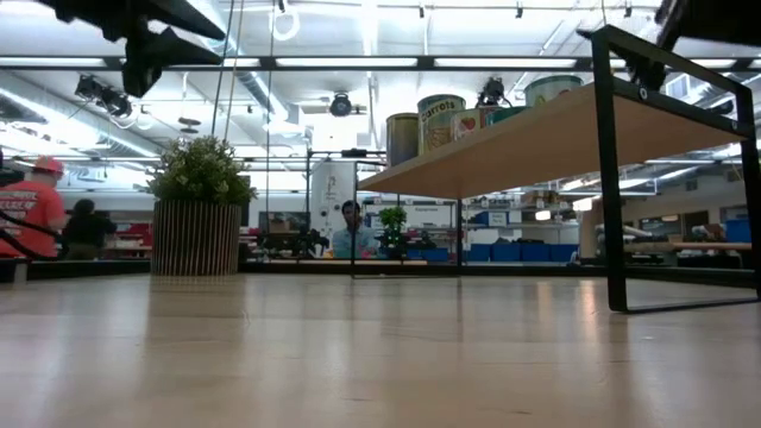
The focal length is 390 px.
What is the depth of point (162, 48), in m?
0.405
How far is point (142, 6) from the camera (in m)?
0.358
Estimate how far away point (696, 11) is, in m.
0.365
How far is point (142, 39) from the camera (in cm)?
40.5
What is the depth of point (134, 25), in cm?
40.8
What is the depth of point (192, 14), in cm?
38.1
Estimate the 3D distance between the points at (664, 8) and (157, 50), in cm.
55.6
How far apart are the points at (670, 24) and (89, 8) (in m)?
0.567
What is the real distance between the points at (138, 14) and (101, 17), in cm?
3.3
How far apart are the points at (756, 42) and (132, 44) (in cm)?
61.2
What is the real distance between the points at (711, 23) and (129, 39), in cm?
56.8
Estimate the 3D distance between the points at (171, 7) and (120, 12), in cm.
6.7
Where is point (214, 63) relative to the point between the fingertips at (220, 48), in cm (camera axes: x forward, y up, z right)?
0.7, -1.4, -0.9
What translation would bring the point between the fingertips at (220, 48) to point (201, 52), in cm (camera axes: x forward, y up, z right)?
0.7, -0.2, -2.3
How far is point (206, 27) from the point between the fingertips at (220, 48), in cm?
2.7
